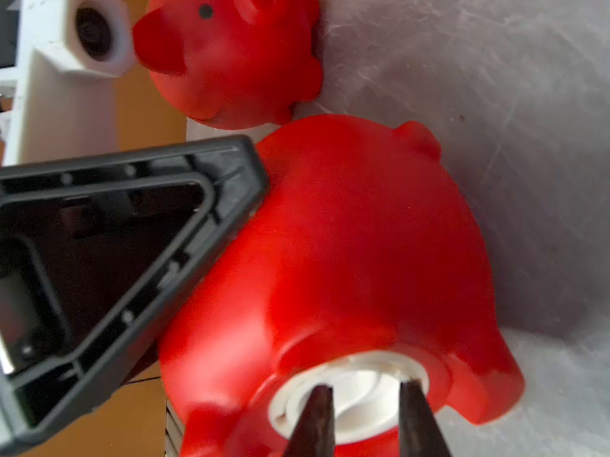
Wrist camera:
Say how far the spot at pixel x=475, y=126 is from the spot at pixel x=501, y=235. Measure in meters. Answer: It comes to 0.041 m.
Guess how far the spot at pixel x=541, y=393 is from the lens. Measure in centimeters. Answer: 13.1 cm.
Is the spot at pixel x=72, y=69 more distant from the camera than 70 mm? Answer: Yep.
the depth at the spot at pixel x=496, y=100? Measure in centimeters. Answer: Around 14.2 cm.
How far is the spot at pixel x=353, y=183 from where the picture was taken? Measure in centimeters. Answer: That's 10.5 cm.
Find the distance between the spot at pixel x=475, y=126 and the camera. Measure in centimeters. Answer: Roughly 15.2 cm.
